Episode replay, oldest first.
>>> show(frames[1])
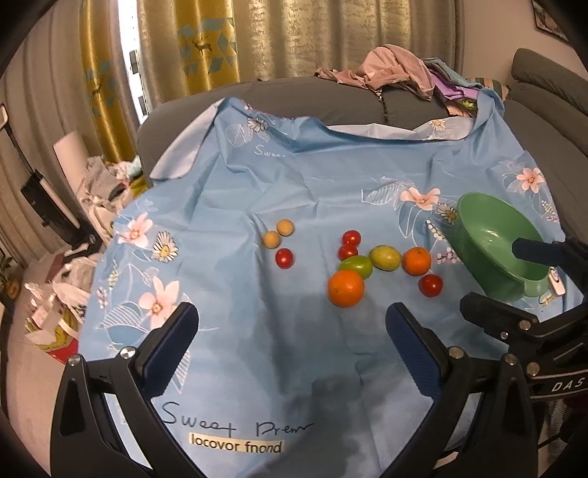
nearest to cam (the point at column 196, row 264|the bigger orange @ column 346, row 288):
bigger orange @ column 346, row 288
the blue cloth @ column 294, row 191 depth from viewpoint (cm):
40
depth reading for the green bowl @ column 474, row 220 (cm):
33
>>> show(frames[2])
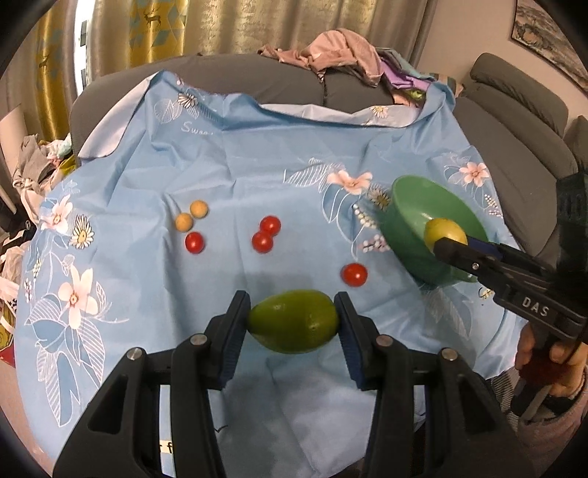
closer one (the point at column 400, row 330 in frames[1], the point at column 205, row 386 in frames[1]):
point at column 400, row 330 in frames[1]
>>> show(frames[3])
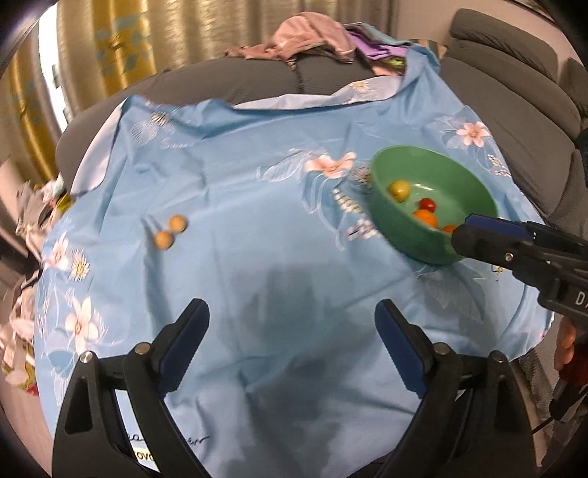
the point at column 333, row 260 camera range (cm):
27
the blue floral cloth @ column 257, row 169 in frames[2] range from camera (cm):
38
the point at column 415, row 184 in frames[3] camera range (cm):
35
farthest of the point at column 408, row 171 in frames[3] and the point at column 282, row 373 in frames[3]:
point at column 408, row 171 in frames[3]
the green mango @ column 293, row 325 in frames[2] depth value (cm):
9
